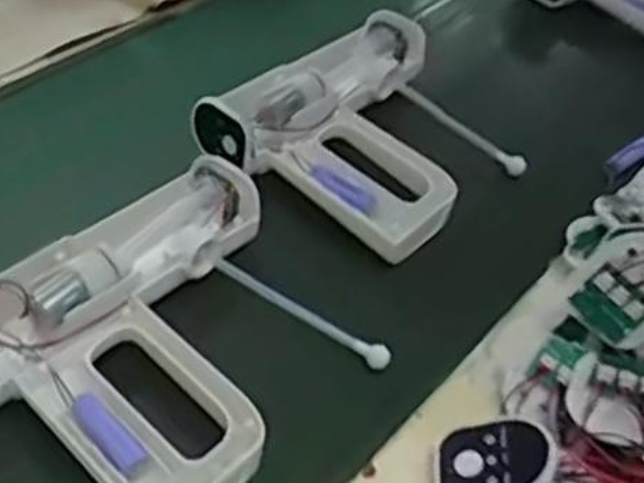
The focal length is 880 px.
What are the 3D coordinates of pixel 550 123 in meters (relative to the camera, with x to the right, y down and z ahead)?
(0.229, -0.118, 0.928)

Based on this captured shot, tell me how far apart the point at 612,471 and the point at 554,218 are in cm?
30.1

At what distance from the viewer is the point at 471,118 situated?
1.00 m

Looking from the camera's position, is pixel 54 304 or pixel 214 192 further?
pixel 214 192

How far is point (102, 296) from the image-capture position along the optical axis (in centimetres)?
49.2

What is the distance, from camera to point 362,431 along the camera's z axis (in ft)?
1.61

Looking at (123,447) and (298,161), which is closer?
(123,447)

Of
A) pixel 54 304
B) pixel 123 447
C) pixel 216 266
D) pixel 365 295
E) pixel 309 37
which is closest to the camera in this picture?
pixel 123 447

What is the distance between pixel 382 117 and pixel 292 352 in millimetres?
282

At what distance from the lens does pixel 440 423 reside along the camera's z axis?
1.504 ft

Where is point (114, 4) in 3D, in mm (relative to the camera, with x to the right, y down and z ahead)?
(-188, -212, 796)

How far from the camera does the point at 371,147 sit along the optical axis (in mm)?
642

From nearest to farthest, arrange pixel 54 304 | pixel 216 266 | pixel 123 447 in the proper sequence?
pixel 123 447
pixel 54 304
pixel 216 266

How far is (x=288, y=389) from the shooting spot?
1.632 ft

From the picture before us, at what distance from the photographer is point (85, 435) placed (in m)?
0.41

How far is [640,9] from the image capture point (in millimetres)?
854

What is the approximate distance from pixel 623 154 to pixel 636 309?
0.24m

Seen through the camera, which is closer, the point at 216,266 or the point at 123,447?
the point at 123,447

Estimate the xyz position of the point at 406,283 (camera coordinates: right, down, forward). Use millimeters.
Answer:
(54, 28, 576)

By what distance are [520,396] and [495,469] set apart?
0.07 m

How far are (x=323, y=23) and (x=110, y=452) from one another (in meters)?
0.69

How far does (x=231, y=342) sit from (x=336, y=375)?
0.06 meters

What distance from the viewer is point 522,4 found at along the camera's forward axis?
92.1 centimetres
